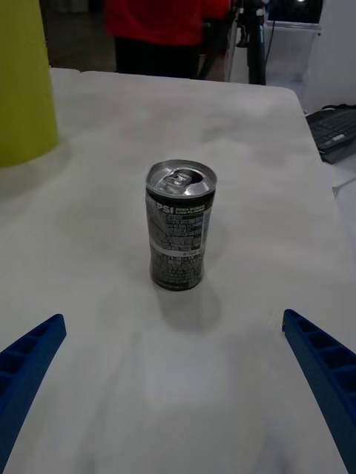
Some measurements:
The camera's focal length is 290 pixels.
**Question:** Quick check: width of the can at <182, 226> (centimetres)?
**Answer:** 4.8cm

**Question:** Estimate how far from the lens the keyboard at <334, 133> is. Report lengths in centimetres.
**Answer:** 93.4cm

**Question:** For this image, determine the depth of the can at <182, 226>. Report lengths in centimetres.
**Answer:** 21.0cm

